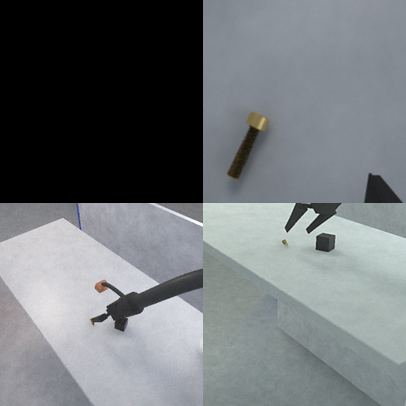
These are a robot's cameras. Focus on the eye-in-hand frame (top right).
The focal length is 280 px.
Operator: what is distance of the bolt at (248, 144) to the camera
Robot: 0.157 m.
Operator: which is nearer, pixel (233, 4) or pixel (370, 128)
Robot: Pixel (370, 128).
Operator: Where along the depth axis is pixel (232, 53), counting from the camera?
Robot: 0.179 m.
Operator: Depth of pixel (221, 21) from the viewer?
Robot: 0.185 m.
